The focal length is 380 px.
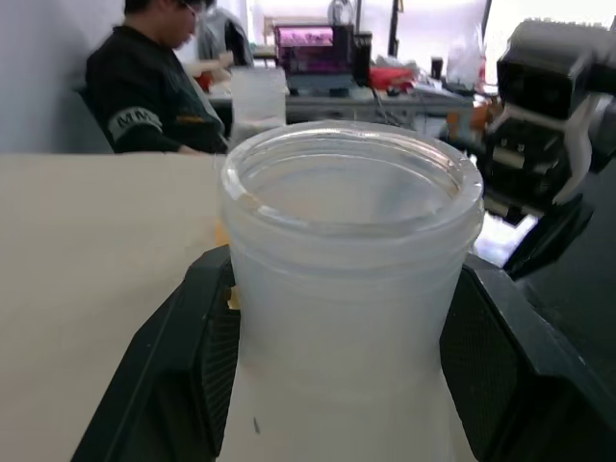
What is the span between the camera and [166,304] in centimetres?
6.9

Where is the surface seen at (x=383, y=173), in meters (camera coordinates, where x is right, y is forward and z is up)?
(0.018, 0.089, 0.014)

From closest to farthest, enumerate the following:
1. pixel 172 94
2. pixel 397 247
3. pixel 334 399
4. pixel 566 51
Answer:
1. pixel 397 247
2. pixel 334 399
3. pixel 566 51
4. pixel 172 94

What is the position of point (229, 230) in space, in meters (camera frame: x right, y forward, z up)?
(-0.014, 0.068, 0.000)

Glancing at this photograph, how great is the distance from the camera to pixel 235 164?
76 millimetres

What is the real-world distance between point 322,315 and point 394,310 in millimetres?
12

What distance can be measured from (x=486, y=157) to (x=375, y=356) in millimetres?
200

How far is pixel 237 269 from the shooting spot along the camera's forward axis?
2.85 inches

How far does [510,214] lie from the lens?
24.7 cm

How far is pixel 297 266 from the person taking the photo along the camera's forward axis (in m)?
0.061

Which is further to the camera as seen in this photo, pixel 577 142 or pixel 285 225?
pixel 577 142

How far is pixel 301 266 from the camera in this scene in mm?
60

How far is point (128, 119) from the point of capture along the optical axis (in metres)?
0.887

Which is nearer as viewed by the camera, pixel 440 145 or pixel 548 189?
pixel 440 145

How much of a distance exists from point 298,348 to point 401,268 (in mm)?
27

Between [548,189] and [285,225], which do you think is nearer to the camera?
[285,225]

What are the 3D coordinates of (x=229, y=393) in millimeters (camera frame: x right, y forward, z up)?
(-15, 73, -31)

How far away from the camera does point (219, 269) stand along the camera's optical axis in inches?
2.94

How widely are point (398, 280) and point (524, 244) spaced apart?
0.210 metres

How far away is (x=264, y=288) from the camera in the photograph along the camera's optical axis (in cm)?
6.8

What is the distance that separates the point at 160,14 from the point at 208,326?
3.718 ft

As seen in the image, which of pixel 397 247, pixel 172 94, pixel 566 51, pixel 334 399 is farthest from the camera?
pixel 172 94
